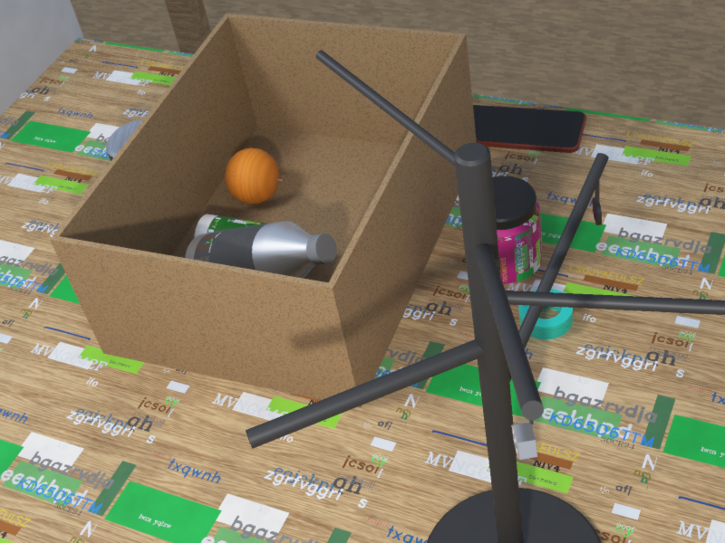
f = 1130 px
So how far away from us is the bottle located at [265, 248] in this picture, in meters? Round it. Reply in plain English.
In this image, the depth of the bottle located at [265, 248] is roughly 1.1m.
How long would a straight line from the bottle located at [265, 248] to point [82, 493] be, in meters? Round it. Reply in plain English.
Measured point to point, the bottle located at [265, 248] and point [82, 493] are 0.3m apart.
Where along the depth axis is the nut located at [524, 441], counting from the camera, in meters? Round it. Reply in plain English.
Judging by eye, the nut located at [524, 441] is 0.5m from the camera.
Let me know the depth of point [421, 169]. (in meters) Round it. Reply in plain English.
The camera is separated from point [421, 169] by 1.2m.
